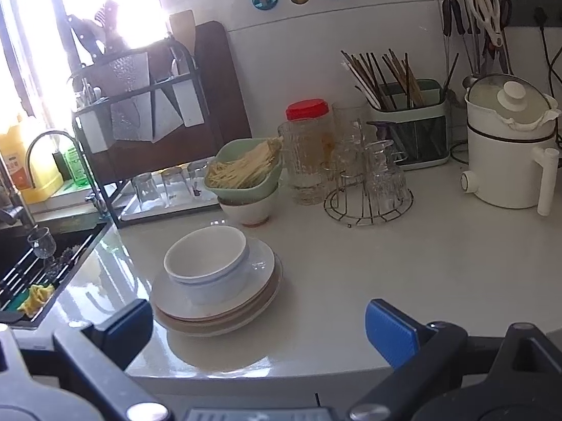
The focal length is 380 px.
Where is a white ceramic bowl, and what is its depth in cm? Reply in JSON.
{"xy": [252, 214], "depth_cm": 67.1}
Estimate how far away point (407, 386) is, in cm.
6.3
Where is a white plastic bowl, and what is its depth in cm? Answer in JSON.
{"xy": [223, 249], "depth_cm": 54.1}
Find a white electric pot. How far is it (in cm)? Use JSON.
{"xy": [514, 154], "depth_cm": 49.9}
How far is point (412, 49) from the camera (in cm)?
73.0
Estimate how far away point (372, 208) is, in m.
0.661
